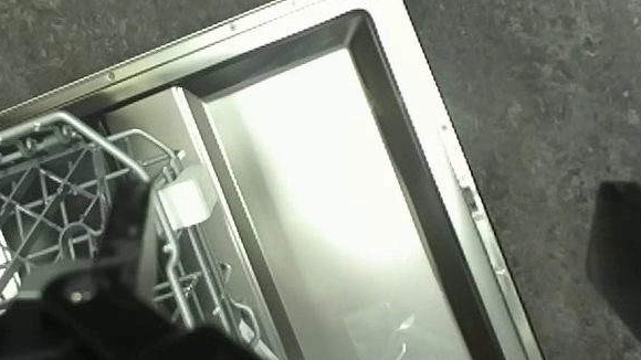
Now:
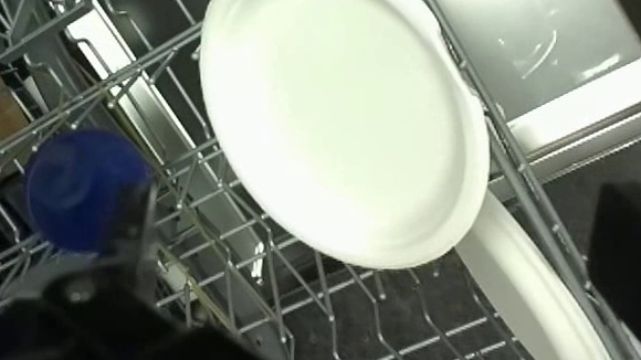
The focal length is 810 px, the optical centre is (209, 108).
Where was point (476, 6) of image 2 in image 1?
[339, 306]
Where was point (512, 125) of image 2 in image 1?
out of view
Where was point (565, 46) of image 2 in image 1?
out of view
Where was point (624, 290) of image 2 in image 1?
on the gripper
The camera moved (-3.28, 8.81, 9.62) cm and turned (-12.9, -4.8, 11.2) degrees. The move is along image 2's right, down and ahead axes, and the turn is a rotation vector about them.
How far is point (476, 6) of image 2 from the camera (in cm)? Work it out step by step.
Match in image 1: (339, 306)
Lens distortion: small
Corrected for the turn = (339, 306) rotated by (12.9, 4.8, -11.2) degrees = (424, 88)
Disparity in y = 88 − 6 = 82 px
Pixels from centre = 88 − 108 = -20 px
Depth = (focal length × move down − pixels from centre × move ahead) / disparity = (810 × 8.81 − (-20) × 9.62) / 82 = (7136.1 − (-192.4)) / 82 = 7328.5 / 82 = 89.4 cm
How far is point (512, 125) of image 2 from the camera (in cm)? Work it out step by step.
Match in image 1: out of view, so can't triangulate
Estimated depth ≈ 93.2 cm
